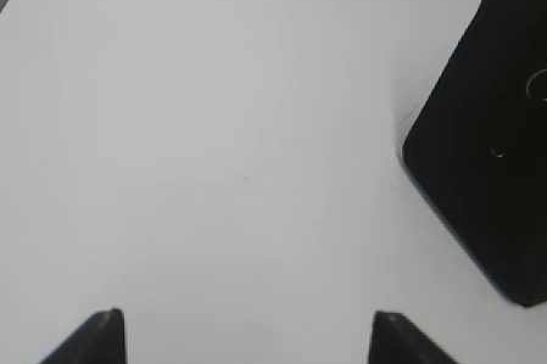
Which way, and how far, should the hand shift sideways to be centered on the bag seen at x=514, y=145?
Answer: right: 16.3cm
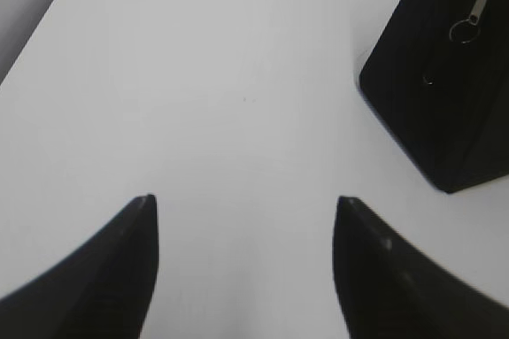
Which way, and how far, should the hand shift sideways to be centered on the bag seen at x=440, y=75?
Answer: right: 16.3cm
